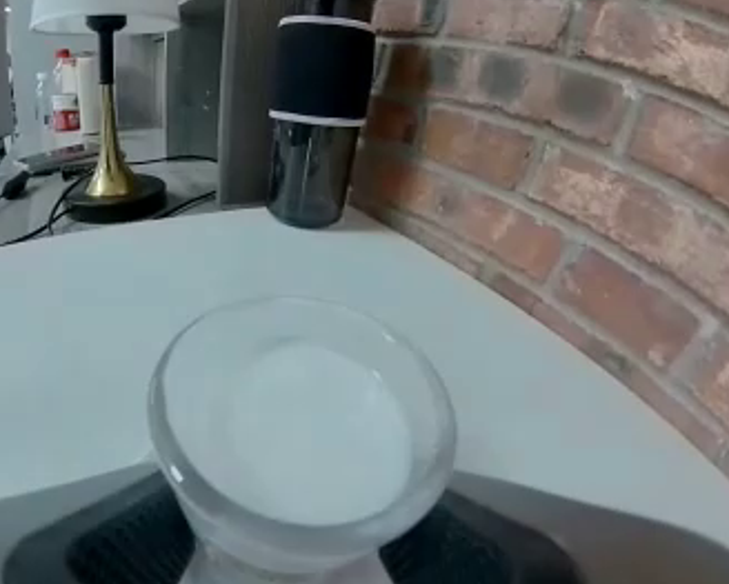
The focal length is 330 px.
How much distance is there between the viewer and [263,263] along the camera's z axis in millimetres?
256

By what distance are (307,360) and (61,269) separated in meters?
0.238

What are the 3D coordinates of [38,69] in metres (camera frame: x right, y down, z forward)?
(-1.174, -0.890, 0.765)

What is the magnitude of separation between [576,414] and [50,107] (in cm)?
118.3

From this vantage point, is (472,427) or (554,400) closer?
(472,427)

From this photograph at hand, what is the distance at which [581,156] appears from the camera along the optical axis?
0.770ft

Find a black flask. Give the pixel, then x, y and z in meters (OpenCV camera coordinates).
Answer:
[321,96], at (-0.030, -0.164, 0.260)

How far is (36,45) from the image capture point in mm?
713

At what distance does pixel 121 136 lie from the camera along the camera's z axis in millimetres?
689

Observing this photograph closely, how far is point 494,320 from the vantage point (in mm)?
266

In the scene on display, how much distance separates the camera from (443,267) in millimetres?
325

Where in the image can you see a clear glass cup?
(301, 431)

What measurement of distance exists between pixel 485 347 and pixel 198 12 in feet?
1.953

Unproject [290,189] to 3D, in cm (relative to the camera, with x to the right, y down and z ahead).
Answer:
(-6.9, -9.9, 31.0)

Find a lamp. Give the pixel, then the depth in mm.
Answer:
[112, 29], 229 mm

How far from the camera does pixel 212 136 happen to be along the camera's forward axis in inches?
21.91

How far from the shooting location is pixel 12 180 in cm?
28.7

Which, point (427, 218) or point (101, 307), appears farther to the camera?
point (427, 218)

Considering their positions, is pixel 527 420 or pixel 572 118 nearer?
pixel 527 420

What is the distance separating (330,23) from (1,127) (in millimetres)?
1518
